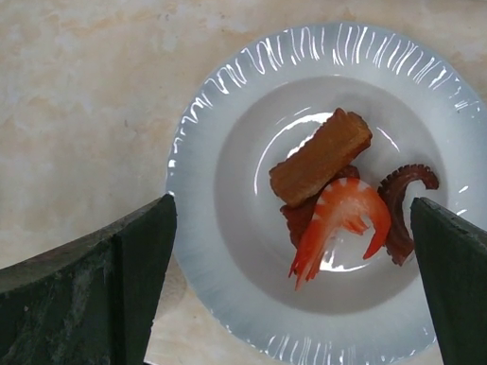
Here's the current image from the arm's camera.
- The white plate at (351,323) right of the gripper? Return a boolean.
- true
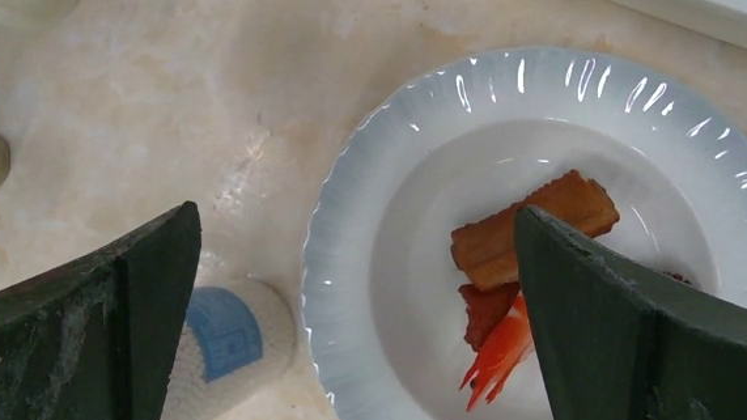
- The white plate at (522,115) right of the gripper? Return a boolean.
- true
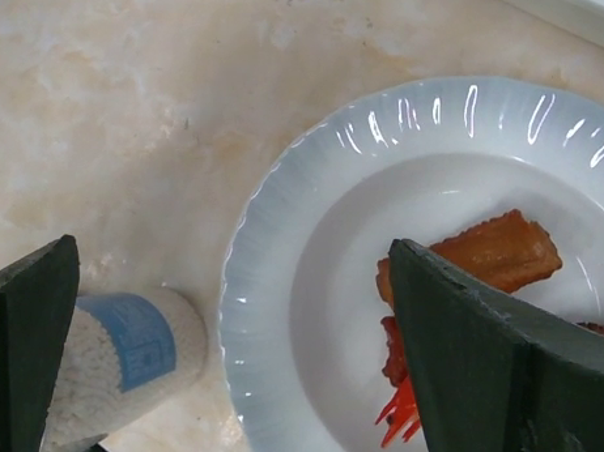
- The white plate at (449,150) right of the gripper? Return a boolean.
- true
